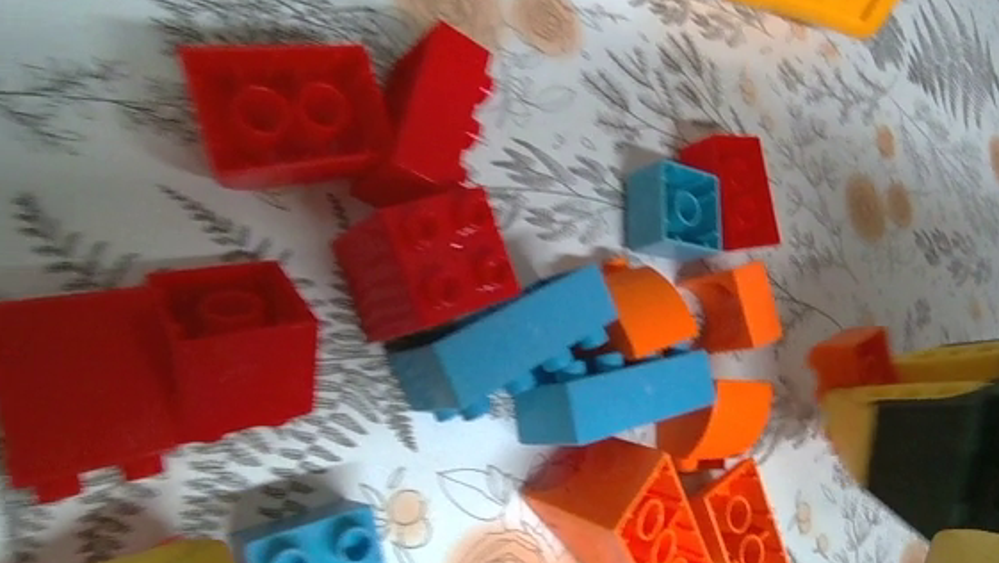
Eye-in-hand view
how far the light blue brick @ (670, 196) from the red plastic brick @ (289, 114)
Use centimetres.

distance from the light blue brick @ (670, 196) to the red plastic brick @ (289, 114) is roughly 13.9 centimetres

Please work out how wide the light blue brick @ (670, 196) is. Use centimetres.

The span of the light blue brick @ (670, 196) from edge to edge is 3.8 centimetres.

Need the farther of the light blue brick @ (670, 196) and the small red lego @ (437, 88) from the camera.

Between the light blue brick @ (670, 196) and the small red lego @ (437, 88), the one lying at greater depth is the light blue brick.

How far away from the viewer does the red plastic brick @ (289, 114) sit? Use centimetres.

In camera coordinates, the red plastic brick @ (289, 114) has a depth of 17.7 centimetres.

